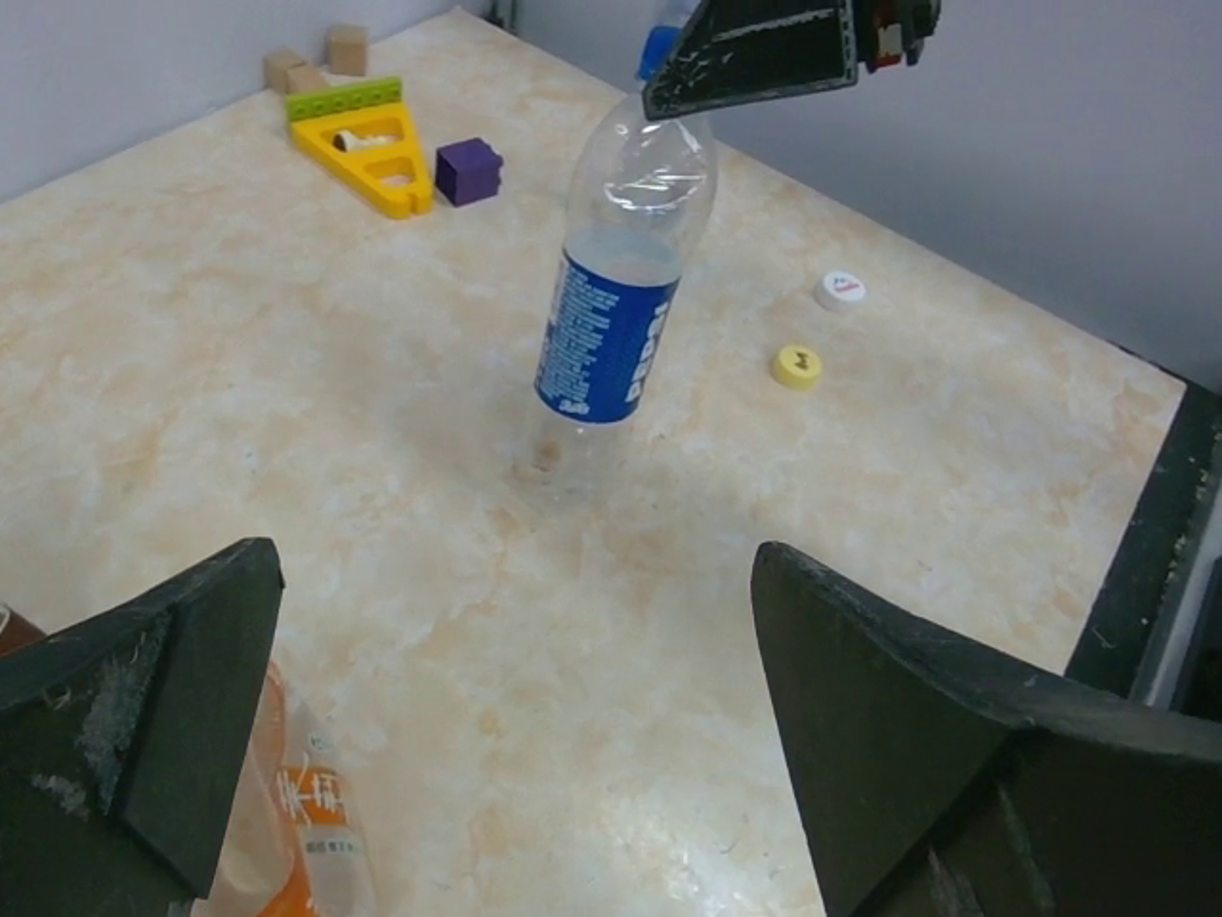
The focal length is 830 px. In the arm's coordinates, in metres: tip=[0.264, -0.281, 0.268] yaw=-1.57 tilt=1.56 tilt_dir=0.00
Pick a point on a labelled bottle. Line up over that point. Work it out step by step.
Labelled bottle: at (646, 167)
Going straight down, the gripper lands at: (461, 889)
Offset right in the picture ≈ 0.058 m
Offset up in the picture ≈ 0.214 m
Picture right, in the arm's axes = (cos(yaw), sin(yaw)) = (cos(-1.57), sin(-1.57)) = (0.001, -1.000)
Picture up, in the arm's axes = (-sin(yaw), cos(yaw)) = (1.000, 0.001)
Move = offset right · picture right + offset up · picture up = 0.058 · (0.001, -1.000) + 0.214 · (1.000, 0.001) = (0.214, -0.058) m
New position = tip + move = (0.264, -0.281) + (0.214, -0.058) = (0.478, -0.339) m
Length of the move = √(0.214² + (-0.058)²) = 0.222 m
Lined up already (within 0.02 m)? 0.222 ≥ 0.02, so no
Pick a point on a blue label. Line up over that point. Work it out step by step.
Blue label: at (606, 323)
Going straight down, the gripper lands at: (461, 889)
Offset right in the picture ≈ 0.052 m
Offset up in the picture ≈ 0.195 m
Picture right, in the arm's axes = (cos(yaw), sin(yaw)) = (cos(-1.57), sin(-1.57)) = (0.001, -1.000)
Picture up, in the arm's axes = (-sin(yaw), cos(yaw)) = (1.000, 0.001)
Move = offset right · picture right + offset up · picture up = 0.052 · (0.001, -1.000) + 0.195 · (1.000, 0.001) = (0.195, -0.052) m
New position = tip + move = (0.264, -0.281) + (0.195, -0.052) = (0.459, -0.333) m
Length of the move = √(0.195² + (-0.052)²) = 0.202 m
Lined up already (within 0.02 m)? 0.202 ≥ 0.02, so no
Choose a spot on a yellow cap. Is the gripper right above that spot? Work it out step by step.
Yellow cap: at (797, 363)
Going straight down, the gripper lands at: (461, 889)
Offset right in the picture ≈ 0.209 m
Offset up in the picture ≈ 0.312 m
Picture right, in the arm's axes = (cos(yaw), sin(yaw)) = (cos(-1.57), sin(-1.57)) = (0.001, -1.000)
Picture up, in the arm's axes = (-sin(yaw), cos(yaw)) = (1.000, 0.001)
Move = offset right · picture right + offset up · picture up = 0.209 · (0.001, -1.000) + 0.312 · (1.000, 0.001) = (0.312, -0.209) m
New position = tip + move = (0.264, -0.281) + (0.312, -0.209) = (0.576, -0.490) m
Length of the move = √(0.312² + (-0.209)²) = 0.376 m
Lined up (within 0.02 m)? 0.376 ≥ 0.02, so no
